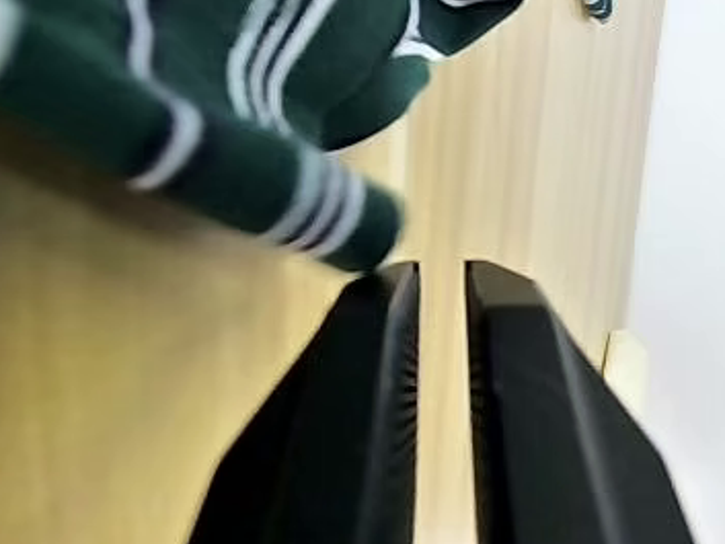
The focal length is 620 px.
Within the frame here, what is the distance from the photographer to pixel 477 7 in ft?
0.492

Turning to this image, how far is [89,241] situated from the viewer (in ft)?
0.314

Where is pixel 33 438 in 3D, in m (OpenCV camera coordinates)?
(-0.048, 0.024, 0.095)

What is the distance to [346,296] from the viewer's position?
8.4cm

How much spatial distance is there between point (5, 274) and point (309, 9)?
0.064 m

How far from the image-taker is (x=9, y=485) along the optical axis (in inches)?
3.72

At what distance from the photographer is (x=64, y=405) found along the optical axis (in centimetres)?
9.7

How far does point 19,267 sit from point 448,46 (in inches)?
4.15

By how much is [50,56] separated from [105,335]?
0.044 metres

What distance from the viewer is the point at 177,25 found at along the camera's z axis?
8.9 centimetres

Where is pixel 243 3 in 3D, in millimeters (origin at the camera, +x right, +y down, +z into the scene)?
(-19, -43, 97)

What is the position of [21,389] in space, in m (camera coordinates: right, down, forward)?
(-0.049, 0.017, 0.093)

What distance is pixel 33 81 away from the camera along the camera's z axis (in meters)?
0.074

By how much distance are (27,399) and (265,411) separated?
0.145ft

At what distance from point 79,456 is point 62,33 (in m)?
0.063

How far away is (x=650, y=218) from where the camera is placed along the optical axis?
629 millimetres

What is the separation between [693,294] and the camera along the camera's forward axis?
2.082ft

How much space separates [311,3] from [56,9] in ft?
0.145
